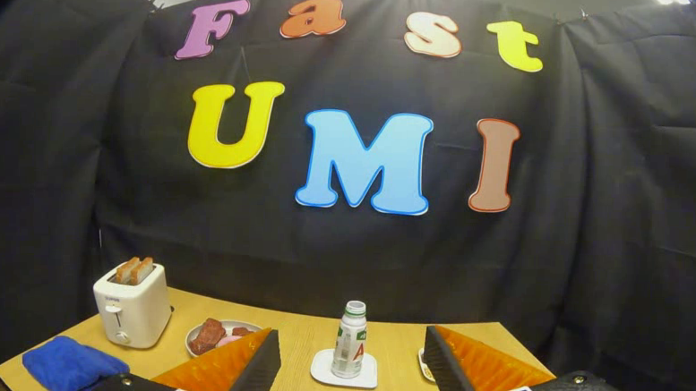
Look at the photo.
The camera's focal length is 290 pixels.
What's the distance between the small green-capped bottle at (350,339) and the point at (276,279)? Measure in millimeters.
Answer:
About 373mm.
Say how far the point at (230,25) is from the point at (214,69). Measure in millimeters.
Answer:
About 207mm.
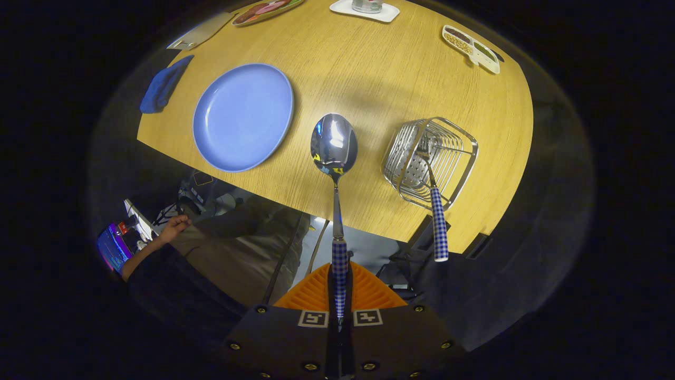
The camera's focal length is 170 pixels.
What's the distance between the fork at (436,211) and the wooden table at (369,68)? Measure in millimeters.
Answer:
About 253mm.
Say how far the point at (347,112) is from the blue plate at (243,117). Measure in millimeters.
Answer:
About 172mm.
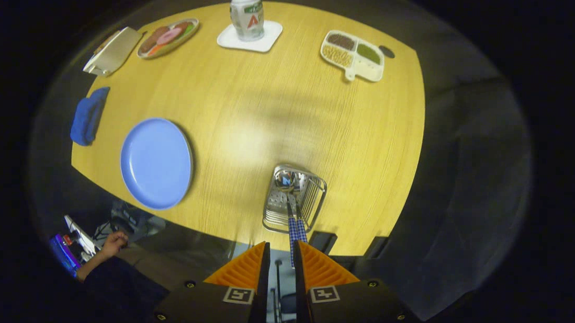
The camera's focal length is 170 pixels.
What's the distance between the point at (410,231) and the wooden counter at (269,114)? Measure in millimeters.
Answer:
About 559mm.
Say how far the blue plate at (156,163) is from the point at (274,269). Measure in millimeters.
Answer:
About 1299mm.
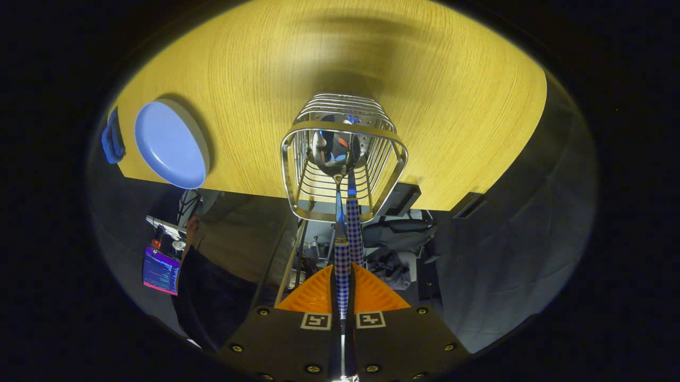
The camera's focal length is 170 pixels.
What's the distance between the wooden table at (451,95) and the person at (212,276)? Measure in millimeters.
Answer:
About 553mm.
Say how far the point at (442,161) is from the point at (419,284). Measure in millimeters.
Answer:
About 1307mm.
